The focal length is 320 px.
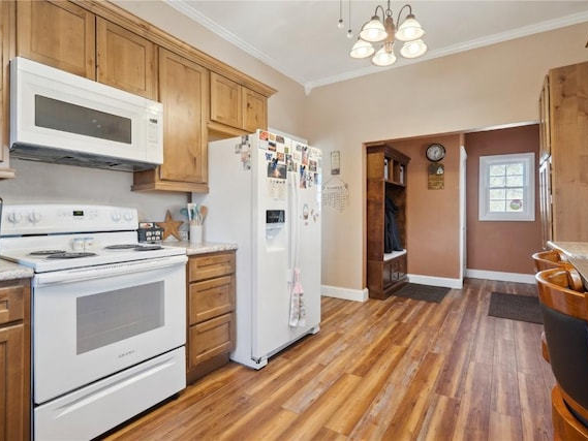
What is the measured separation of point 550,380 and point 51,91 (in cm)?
348

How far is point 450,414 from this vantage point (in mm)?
1767

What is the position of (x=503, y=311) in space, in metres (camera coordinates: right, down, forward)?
(2.42, 1.05, 3.57)

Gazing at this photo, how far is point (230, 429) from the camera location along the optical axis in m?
1.69

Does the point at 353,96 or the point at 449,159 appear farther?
the point at 449,159

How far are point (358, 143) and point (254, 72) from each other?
1.48 m

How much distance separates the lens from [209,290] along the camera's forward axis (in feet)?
7.33

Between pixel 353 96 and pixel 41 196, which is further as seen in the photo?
pixel 353 96

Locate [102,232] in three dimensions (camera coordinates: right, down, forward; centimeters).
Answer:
(-126, 8, 213)

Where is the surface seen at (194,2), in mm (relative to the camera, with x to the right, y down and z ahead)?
(-827, -1825, 2676)

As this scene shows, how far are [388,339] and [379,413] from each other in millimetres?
1096

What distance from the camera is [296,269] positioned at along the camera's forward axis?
260cm

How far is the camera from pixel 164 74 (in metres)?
2.28

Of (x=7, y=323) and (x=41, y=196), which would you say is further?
(x=41, y=196)

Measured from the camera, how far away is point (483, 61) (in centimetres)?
314

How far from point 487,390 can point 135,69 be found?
3091 millimetres

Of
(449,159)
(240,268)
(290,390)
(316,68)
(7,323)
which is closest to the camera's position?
(7,323)

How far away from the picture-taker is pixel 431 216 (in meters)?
4.93

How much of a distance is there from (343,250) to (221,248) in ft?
7.10

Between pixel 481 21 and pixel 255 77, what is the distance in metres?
2.25

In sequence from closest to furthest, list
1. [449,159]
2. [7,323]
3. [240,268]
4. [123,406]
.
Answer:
1. [7,323]
2. [123,406]
3. [240,268]
4. [449,159]

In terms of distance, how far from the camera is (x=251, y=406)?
1888 millimetres

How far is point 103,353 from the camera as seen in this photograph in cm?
162
